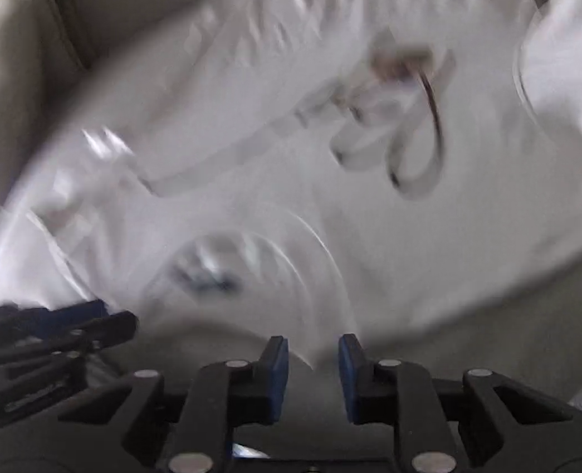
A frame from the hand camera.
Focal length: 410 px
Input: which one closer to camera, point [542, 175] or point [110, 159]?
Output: point [542, 175]
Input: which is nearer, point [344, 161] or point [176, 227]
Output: point [344, 161]
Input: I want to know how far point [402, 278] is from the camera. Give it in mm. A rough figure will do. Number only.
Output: 187
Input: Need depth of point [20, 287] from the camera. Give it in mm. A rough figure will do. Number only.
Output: 412
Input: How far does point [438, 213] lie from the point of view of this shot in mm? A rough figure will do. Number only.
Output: 198
